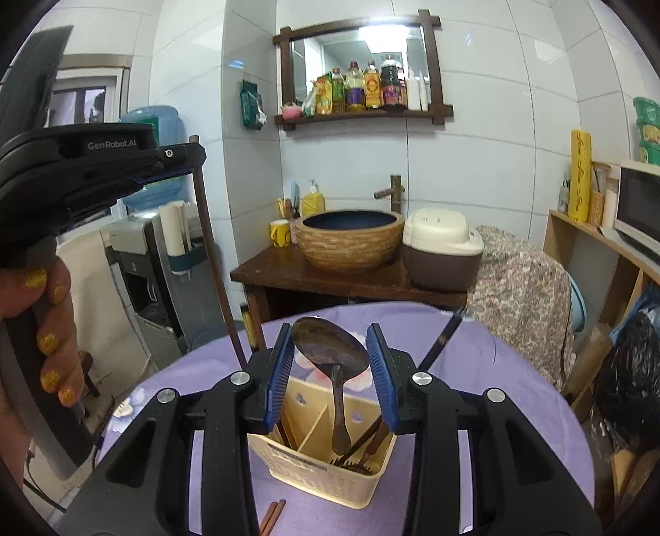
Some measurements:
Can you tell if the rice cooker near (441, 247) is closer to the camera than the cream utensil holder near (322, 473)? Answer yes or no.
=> No
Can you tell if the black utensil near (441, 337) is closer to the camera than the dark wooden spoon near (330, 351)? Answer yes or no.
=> No
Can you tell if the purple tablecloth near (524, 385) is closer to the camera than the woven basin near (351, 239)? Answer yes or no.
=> Yes
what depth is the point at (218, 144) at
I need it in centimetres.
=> Roughly 76.7 cm
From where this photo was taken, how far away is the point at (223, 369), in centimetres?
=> Roughly 42.0 cm
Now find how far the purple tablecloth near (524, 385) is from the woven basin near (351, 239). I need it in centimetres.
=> Roughly 57.6 cm
